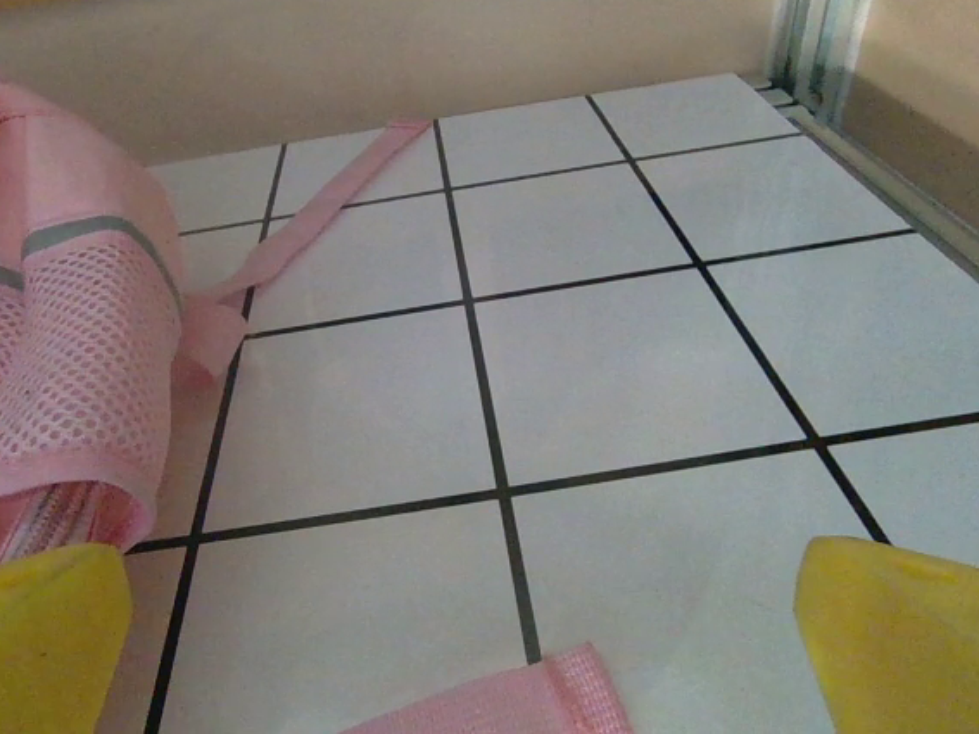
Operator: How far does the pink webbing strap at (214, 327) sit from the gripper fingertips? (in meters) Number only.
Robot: 0.233
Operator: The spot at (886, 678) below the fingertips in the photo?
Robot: yes
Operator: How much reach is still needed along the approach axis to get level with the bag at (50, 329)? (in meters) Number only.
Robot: 0.091
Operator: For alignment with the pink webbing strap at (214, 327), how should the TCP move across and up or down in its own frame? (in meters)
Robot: 0.104 left and 0.061 down
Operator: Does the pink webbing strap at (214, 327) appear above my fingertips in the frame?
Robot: yes
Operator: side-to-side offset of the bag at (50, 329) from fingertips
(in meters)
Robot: 0.107 left
